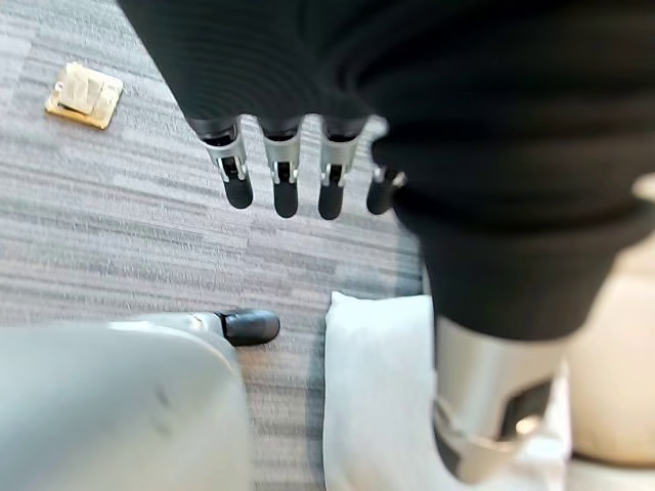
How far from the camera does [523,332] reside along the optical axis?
0.216 feet

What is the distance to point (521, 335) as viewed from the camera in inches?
2.63

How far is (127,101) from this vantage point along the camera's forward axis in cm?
62.7

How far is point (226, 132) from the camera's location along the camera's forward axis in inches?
4.55

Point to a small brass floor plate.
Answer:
(84, 96)

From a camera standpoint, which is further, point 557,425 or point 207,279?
point 207,279

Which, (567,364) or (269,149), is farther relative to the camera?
(567,364)

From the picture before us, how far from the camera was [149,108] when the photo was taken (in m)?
0.639

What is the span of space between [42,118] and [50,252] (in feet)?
0.831

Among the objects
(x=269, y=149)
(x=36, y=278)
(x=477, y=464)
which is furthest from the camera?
(x=36, y=278)

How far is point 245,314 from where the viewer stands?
1.953 feet

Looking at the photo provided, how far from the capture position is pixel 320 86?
7.3 cm

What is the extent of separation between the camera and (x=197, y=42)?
0.205ft

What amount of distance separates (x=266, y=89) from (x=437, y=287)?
0.061 meters

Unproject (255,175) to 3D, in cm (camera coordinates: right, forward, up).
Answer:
(-16.8, 68.4, 19.3)

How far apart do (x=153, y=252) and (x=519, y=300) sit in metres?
0.646

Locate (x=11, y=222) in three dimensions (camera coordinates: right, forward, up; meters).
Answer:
(-0.537, 0.527, 0.072)

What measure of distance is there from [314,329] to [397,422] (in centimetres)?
26.2
